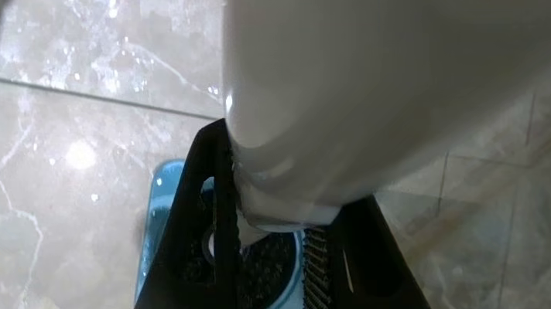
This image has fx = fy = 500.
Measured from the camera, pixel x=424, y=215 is 49.4 cm away.
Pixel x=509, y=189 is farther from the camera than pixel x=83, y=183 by 9.2 cm.
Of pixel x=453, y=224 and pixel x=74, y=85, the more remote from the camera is pixel x=453, y=224.
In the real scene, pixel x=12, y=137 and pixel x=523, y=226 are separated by 48.9 cm, point to point.
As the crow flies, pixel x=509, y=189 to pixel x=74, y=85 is 42.4 cm.
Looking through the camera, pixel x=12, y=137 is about 41.4 cm away.
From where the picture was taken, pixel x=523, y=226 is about 51.9 cm away.
